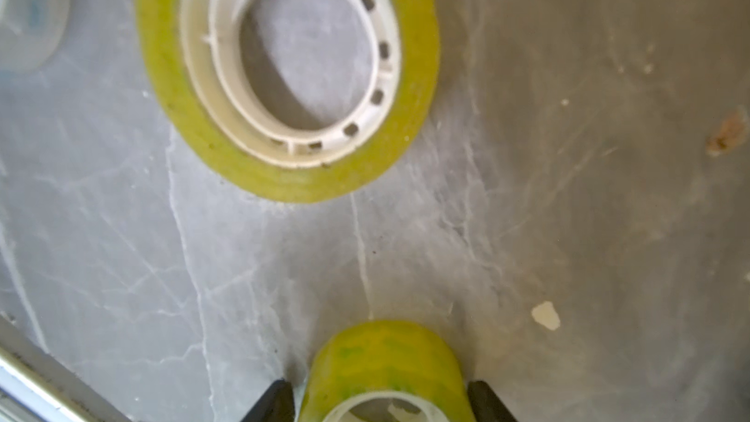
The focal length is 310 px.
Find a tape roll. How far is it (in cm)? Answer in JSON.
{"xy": [406, 373], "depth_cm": 7.6}
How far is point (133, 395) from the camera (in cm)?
9.9
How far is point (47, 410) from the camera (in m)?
0.098
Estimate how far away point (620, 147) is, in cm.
7.2
